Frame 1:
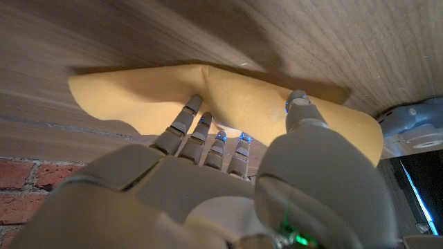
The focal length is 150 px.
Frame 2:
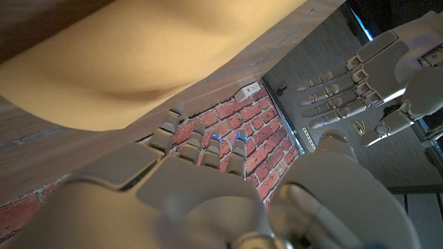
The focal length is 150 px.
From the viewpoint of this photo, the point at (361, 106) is 25.5 centimeters away.
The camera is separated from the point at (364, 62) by 25.0 centimeters.
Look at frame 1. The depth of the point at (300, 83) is 15.2 centimeters.
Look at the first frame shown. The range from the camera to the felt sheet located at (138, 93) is 13.3 centimeters.
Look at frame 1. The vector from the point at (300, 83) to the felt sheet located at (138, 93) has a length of 15.1 centimeters.
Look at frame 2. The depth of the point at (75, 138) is 28.5 centimeters.
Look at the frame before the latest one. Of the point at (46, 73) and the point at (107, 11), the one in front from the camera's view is the point at (107, 11).
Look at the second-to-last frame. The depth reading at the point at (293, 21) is 10.1 centimeters.
